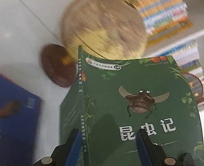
the spot at (26,26) depth estimate (centimetres)	36
spatial distance the green book at (134,126) to the yellow globe at (105,26) (centimetres)	18
measured depth of the yellow globe at (105,26) (centimetres)	26
farther object (the green book at (134,126) | the spot at (40,34))	spot at (40,34)
point-to-point distance the spot at (40,34)–the spot at (3,80) (centimetres)	24
